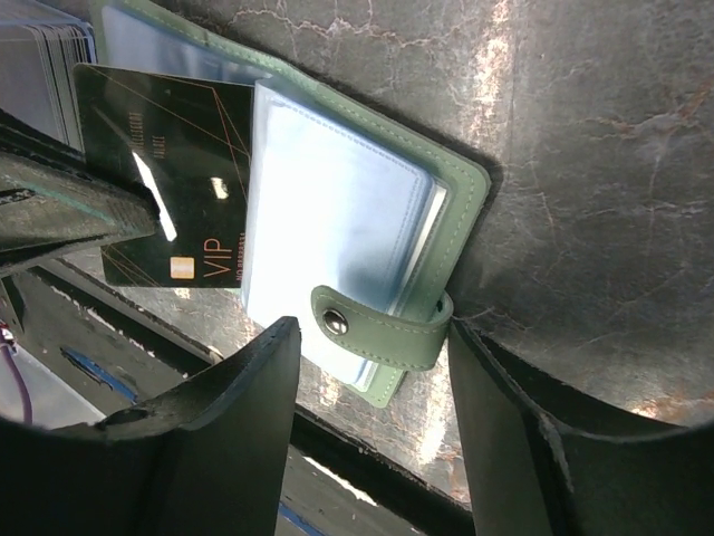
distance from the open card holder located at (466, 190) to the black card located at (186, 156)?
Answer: 9 cm
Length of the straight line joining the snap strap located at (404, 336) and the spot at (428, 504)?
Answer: 11 cm
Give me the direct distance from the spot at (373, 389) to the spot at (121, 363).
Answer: 24 cm
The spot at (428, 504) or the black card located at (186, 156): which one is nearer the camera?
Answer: the black card located at (186, 156)
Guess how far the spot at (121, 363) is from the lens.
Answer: 34 cm
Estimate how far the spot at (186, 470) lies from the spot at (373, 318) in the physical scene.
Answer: 8 cm
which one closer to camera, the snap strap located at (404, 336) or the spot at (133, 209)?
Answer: the snap strap located at (404, 336)
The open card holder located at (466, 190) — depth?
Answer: 13 cm
